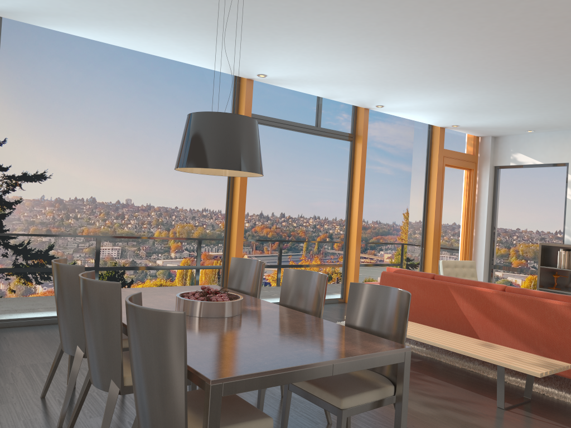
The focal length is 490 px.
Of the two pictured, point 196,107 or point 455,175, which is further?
point 455,175

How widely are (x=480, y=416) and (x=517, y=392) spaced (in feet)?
2.57

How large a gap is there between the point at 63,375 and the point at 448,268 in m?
5.47

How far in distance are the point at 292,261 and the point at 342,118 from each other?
242 cm

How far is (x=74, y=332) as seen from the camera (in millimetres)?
3098

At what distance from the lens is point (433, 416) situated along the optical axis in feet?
11.5

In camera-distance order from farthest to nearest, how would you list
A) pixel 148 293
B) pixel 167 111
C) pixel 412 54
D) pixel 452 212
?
pixel 452 212 > pixel 167 111 > pixel 412 54 > pixel 148 293

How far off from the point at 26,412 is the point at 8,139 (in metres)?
3.10

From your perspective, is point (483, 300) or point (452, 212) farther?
point (452, 212)

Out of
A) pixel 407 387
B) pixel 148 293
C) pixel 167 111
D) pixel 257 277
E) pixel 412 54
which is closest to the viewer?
pixel 407 387

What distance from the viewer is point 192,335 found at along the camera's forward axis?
2.53 meters

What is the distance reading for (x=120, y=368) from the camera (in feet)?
8.27

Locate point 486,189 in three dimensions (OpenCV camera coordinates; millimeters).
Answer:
(3937, -401, 9684)

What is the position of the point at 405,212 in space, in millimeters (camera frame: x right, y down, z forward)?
(2143, 52, 8861)

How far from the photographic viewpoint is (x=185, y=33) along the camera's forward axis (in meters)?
5.06

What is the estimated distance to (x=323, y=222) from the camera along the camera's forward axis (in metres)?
7.74

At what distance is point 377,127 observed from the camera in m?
8.38

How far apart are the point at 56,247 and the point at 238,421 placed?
4.13 metres

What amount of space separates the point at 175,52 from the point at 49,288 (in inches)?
118

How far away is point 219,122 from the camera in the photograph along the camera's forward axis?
294cm

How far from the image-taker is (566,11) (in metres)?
4.00

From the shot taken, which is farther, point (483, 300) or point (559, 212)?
point (559, 212)

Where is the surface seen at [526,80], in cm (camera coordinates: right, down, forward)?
(289, -155, 592)
